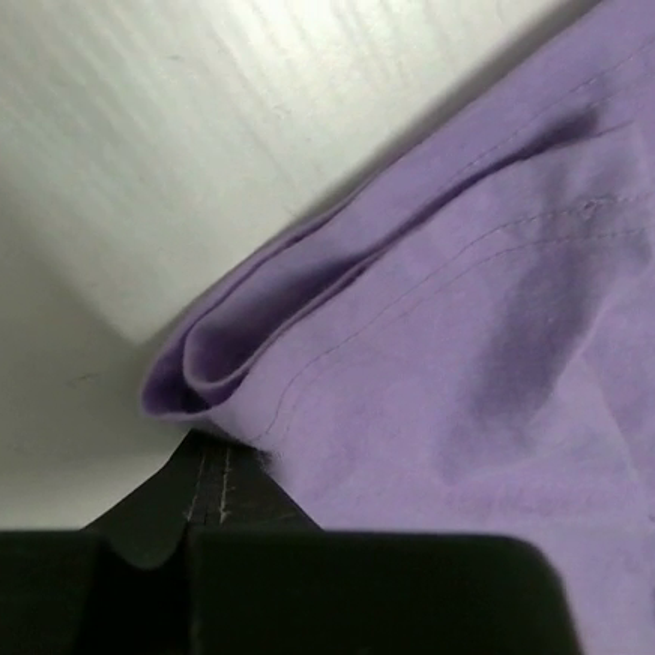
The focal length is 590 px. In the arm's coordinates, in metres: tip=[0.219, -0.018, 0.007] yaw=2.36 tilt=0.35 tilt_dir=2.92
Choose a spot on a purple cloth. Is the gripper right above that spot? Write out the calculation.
Purple cloth: pixel (488, 346)
Going straight down, the gripper lands at: (220, 431)
Error right in the image ~ 0.069 m
Error up in the image ~ 0.017 m
Image right, in the arm's axes = (cos(yaw), sin(yaw)) = (cos(2.36), sin(2.36)) = (-0.710, 0.704)
Image up, in the arm's axes = (-sin(yaw), cos(yaw)) = (-0.704, -0.710)
Move = error right * image right + error up * image up = 0.069 * (-0.710, 0.704) + 0.017 * (-0.704, -0.710) = (-0.061, 0.037) m
Goal = tip + move = (0.219, -0.018) + (-0.061, 0.037) = (0.158, 0.019) m
Distance to move = sqrt((-0.061)**2 + 0.037**2) = 0.071 m
Lined up (within 0.02 m)? 0.071 >= 0.02, so no
